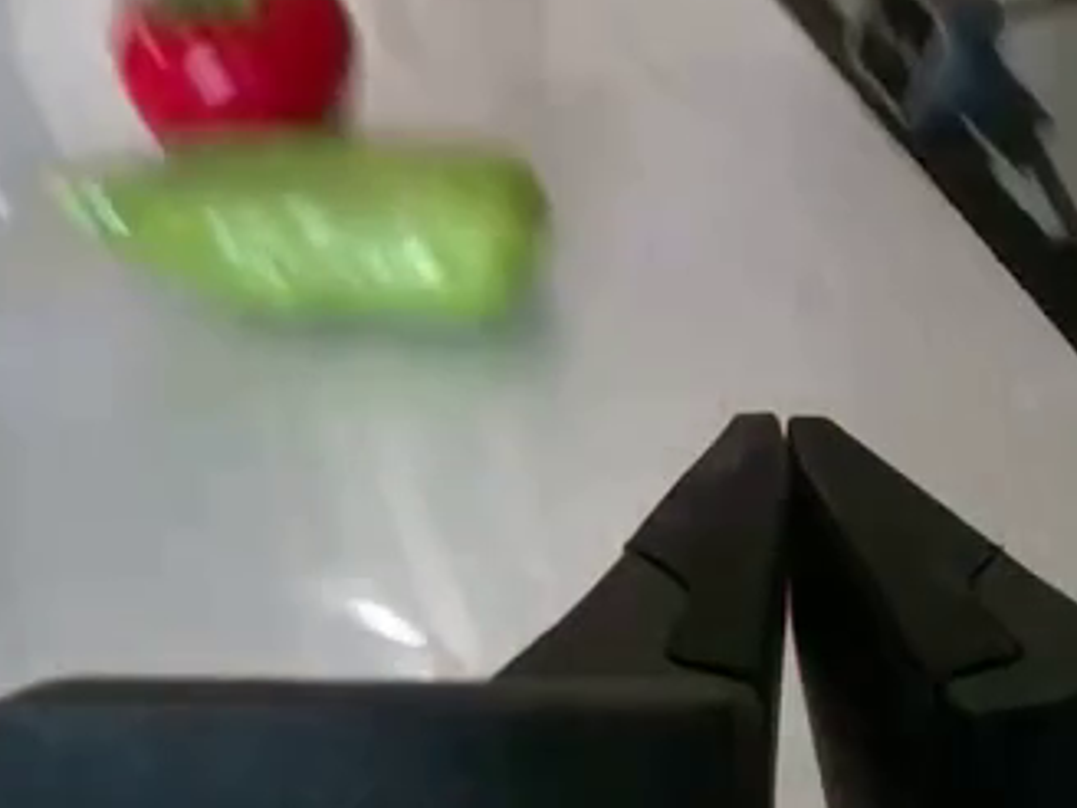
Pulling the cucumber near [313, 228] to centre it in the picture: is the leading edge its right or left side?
Right.

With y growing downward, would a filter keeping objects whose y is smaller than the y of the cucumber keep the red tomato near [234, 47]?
Yes.

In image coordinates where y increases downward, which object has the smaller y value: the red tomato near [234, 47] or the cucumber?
The red tomato.

